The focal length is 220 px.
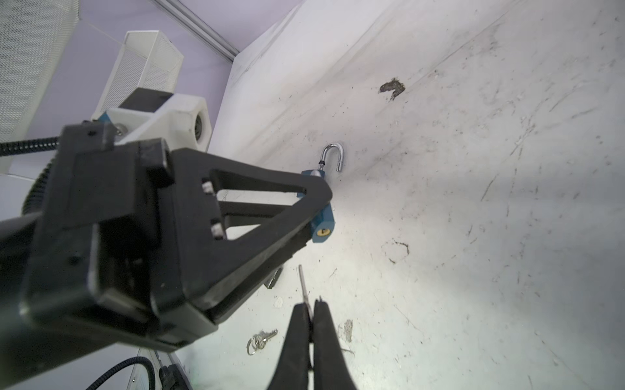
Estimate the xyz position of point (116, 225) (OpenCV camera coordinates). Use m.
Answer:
(-0.056, 0.010, 0.064)

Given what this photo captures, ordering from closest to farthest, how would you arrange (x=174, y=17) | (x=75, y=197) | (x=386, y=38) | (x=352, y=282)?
(x=75, y=197)
(x=352, y=282)
(x=386, y=38)
(x=174, y=17)

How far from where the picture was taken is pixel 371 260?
213mm

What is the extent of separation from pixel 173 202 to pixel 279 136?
1.016 ft

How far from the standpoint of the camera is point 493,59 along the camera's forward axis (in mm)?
189

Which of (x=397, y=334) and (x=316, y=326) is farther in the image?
(x=397, y=334)

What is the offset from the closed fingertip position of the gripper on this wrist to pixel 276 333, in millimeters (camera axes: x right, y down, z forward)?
(-38, 116, 173)

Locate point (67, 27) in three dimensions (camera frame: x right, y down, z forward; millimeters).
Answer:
(-434, -272, 394)

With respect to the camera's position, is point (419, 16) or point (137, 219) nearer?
point (137, 219)

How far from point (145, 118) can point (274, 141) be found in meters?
0.264

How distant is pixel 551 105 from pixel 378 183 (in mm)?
134

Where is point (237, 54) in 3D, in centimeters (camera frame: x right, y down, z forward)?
(-22.7, -39.9, 69.3)

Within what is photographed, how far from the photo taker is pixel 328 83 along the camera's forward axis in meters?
0.333

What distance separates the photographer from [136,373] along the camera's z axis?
492 millimetres

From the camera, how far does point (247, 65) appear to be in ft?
1.887

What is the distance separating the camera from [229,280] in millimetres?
81

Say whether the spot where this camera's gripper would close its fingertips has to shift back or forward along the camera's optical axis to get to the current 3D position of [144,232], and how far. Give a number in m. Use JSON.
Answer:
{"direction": "back", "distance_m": 0.024}

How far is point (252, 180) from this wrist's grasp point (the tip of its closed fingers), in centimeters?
6.4

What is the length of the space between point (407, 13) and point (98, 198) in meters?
0.339

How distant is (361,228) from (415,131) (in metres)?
0.106

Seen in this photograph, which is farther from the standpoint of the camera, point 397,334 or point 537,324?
point 397,334

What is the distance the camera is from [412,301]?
18.1 cm

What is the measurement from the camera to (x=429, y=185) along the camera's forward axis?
0.645 ft

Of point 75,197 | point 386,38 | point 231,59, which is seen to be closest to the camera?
point 75,197

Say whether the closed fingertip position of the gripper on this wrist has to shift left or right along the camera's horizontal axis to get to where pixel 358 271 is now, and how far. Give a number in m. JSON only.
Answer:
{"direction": "right", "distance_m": 0.051}

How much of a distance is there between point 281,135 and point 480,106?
27.5 centimetres

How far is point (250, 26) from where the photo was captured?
0.596m
